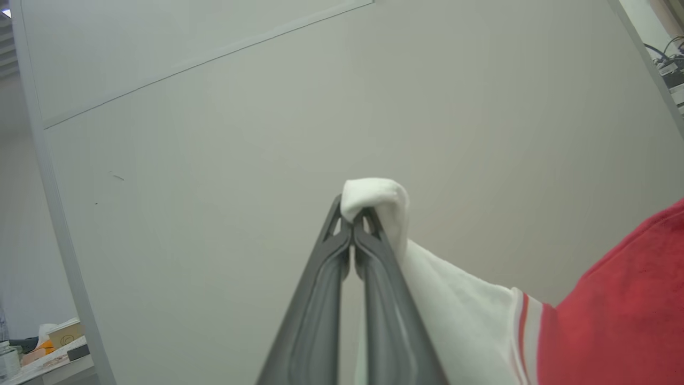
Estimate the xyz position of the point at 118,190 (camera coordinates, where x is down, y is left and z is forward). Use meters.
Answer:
(0.013, 0.384, 0.436)

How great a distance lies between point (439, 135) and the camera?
44.7 cm

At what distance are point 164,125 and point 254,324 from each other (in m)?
0.373

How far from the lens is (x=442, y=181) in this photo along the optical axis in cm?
45.9

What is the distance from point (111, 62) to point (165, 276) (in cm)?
39.8

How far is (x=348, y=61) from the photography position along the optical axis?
1.479 feet

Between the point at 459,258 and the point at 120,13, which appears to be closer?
the point at 459,258

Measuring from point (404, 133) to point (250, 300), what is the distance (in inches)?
15.13

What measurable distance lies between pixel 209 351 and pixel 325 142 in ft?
1.325

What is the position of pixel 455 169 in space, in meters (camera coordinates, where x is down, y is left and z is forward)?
(-0.024, -0.198, 0.456)

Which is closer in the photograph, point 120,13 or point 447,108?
point 447,108

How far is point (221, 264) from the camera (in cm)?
43.0

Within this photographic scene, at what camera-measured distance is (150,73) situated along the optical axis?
449mm

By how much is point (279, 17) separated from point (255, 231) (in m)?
0.384

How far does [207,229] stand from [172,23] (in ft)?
1.266

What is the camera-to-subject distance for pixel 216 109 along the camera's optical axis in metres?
0.444

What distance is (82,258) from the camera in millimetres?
452

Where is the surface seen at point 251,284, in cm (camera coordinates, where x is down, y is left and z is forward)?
(17.0, 15.0, 43.3)

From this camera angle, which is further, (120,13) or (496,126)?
(120,13)

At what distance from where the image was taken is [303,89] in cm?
44.5

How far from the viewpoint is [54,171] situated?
1.517 feet
